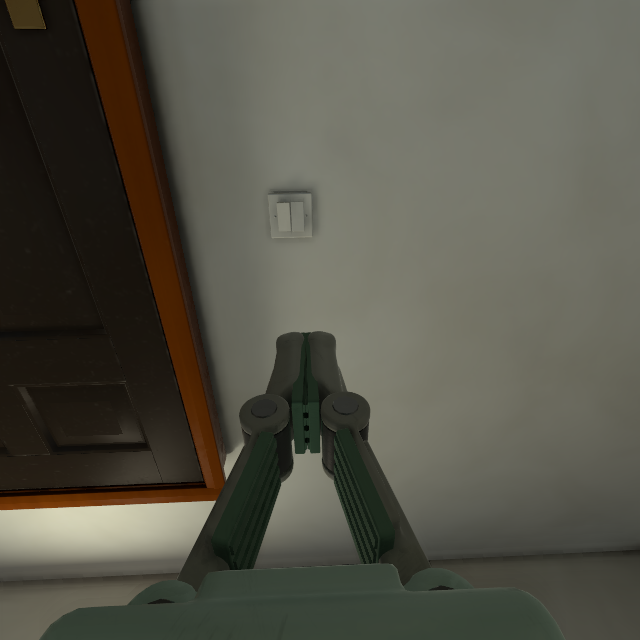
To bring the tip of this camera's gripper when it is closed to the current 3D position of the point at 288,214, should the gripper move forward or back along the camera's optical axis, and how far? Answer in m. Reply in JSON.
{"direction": "forward", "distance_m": 0.509}

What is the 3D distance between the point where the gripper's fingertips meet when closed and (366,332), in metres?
0.668

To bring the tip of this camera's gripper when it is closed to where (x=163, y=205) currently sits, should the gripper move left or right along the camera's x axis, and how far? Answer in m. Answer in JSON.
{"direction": "left", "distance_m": 0.249}

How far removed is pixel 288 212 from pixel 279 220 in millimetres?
24

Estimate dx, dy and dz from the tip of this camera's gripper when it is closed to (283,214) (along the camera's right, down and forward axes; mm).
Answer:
(-66, -229, 509)

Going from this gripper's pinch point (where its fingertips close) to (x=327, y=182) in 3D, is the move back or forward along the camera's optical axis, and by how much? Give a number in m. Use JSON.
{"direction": "forward", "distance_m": 0.499}

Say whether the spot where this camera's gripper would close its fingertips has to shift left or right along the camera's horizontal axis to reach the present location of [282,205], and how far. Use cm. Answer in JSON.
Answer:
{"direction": "left", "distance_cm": 6.7}

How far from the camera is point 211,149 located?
0.600m

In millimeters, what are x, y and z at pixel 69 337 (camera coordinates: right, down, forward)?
(-495, 35, 649)

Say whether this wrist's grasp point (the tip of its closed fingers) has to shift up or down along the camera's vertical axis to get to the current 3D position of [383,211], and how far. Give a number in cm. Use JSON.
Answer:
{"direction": "up", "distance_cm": 24.1}

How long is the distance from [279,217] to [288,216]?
0.018 m

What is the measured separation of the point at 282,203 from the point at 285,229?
5.1cm

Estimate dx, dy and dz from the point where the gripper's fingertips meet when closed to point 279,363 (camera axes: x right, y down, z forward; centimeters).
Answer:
(-1.0, -0.6, -1.4)

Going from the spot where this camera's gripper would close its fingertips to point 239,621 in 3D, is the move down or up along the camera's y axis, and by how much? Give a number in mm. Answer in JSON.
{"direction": "down", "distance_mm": 18}

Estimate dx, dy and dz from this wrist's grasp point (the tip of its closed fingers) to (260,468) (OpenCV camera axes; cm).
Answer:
(-1.0, 1.5, -5.2)

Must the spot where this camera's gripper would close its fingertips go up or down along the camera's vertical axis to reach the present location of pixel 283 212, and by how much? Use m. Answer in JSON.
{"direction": "up", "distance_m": 0.232}

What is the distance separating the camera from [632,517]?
3.914ft

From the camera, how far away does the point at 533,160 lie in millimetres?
629

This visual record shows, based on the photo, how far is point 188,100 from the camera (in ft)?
1.854

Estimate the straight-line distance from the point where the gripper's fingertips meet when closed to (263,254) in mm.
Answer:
593
